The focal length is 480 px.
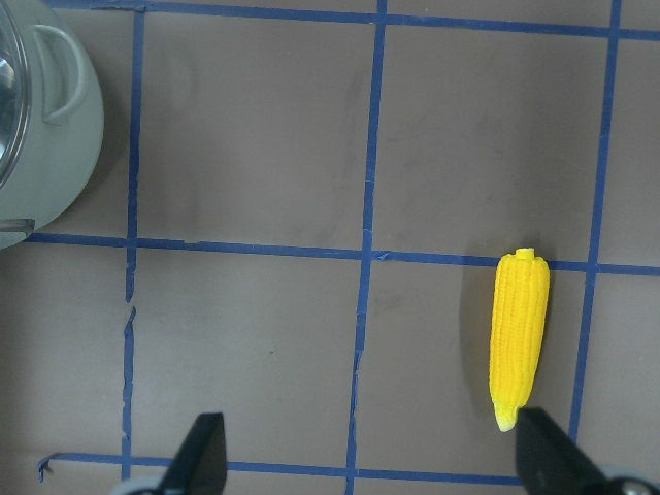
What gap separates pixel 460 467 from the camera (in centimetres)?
52.0

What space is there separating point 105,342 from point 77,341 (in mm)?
30

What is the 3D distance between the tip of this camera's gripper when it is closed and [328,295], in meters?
0.343

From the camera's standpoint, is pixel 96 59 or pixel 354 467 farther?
pixel 354 467

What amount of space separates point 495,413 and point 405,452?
106mm

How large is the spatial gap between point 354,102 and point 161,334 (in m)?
0.315

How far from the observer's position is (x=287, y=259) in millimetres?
500

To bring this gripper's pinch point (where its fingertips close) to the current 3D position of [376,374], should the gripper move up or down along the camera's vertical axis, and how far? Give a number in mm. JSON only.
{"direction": "down", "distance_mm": 76}

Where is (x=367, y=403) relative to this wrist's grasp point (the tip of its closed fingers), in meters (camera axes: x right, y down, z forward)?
(0.027, 0.108, 0.353)

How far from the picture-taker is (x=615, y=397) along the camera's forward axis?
0.513 meters

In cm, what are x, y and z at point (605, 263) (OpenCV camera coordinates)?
(28.7, 1.5, 49.9)

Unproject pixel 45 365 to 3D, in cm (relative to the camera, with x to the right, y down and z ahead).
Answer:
(-30.6, 12.5, 51.2)

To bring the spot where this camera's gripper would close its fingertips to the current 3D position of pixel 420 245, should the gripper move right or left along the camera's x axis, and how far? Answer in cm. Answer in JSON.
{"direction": "right", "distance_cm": 8.0}

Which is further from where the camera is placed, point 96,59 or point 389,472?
point 389,472

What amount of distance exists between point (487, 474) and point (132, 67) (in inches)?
22.41

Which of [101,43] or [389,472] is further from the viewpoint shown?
[389,472]

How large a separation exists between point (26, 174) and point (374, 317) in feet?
1.113

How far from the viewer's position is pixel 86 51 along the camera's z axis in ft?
1.576

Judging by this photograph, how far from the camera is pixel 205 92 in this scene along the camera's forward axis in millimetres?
485

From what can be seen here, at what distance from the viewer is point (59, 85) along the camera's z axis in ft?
1.221

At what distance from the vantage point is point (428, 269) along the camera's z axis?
50.0 cm

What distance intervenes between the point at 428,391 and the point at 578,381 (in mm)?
161

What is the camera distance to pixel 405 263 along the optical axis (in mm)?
500

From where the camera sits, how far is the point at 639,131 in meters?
0.487

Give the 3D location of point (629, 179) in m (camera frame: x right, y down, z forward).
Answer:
(0.307, -0.071, 0.491)
